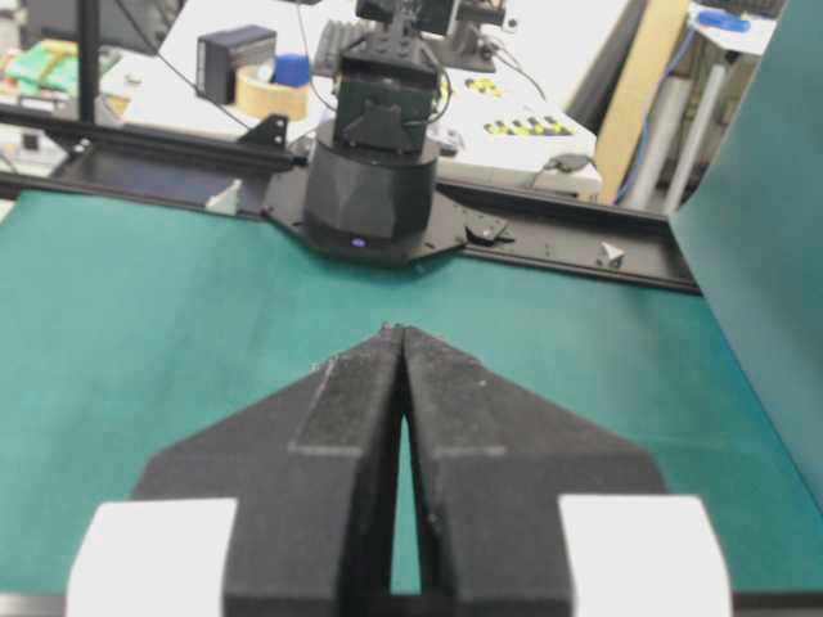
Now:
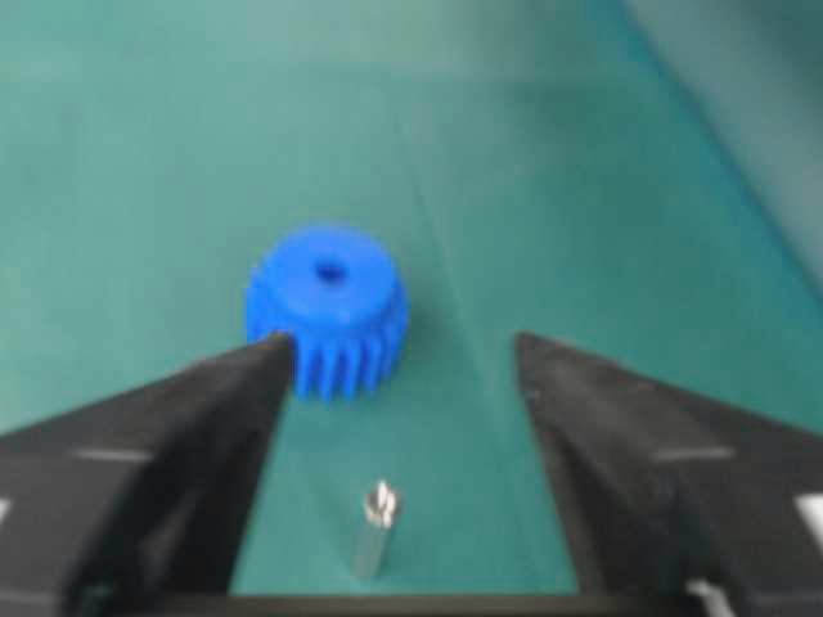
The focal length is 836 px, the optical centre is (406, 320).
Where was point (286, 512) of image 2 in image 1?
out of view
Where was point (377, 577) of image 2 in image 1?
out of view
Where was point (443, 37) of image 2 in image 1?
[619, 392]
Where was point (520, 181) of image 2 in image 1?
hidden
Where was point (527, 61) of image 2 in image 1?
[686, 420]
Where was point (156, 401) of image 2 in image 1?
on the gripper
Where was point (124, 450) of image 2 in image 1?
on the gripper
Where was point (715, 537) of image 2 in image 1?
on the gripper
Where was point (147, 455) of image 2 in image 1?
on the gripper
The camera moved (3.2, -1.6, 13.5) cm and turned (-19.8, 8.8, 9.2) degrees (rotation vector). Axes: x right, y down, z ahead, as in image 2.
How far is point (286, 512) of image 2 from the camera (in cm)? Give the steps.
Match in image 1: out of view, so can't triangulate
Depth ≈ 29.9 cm
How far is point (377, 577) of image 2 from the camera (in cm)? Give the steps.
Match in image 1: out of view, so can't triangulate
Depth ≈ 28.8 cm
